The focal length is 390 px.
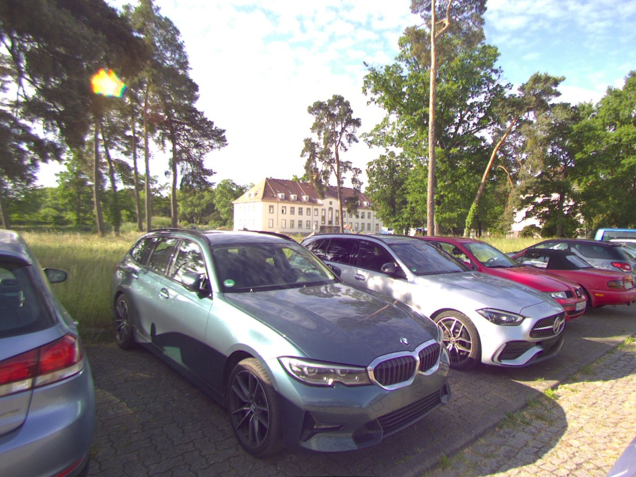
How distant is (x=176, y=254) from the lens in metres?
4.29

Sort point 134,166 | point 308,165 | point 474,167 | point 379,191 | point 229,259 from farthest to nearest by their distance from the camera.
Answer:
1. point 379,191
2. point 308,165
3. point 474,167
4. point 134,166
5. point 229,259

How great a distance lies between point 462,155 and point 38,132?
48.4 m

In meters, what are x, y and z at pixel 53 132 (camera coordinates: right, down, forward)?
(-5.08, -1.97, 7.86)

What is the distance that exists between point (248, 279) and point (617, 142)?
76.7m

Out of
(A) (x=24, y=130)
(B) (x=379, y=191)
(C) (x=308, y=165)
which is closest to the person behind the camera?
(A) (x=24, y=130)

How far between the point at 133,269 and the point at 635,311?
9458mm

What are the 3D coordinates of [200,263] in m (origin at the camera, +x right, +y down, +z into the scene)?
(-1.54, 0.32, 5.27)

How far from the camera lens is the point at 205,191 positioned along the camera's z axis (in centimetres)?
4813

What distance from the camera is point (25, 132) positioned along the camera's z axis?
641 centimetres

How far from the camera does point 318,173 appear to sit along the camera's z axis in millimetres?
59485

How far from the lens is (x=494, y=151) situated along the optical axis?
45.2 m

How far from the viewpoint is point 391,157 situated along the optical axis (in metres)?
79.0

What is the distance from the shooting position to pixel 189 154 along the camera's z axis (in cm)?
4739

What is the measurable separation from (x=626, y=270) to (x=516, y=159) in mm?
44784

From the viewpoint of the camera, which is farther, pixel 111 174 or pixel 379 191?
pixel 379 191

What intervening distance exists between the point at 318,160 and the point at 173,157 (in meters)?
23.2

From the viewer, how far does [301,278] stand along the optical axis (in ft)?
13.6

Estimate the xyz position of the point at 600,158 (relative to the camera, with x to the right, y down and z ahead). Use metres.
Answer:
(36.86, -10.08, 49.57)

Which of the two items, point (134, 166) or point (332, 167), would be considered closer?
point (134, 166)

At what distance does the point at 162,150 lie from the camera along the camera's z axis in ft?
139

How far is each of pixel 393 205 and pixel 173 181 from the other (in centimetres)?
4491

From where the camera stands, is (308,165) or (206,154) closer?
(206,154)
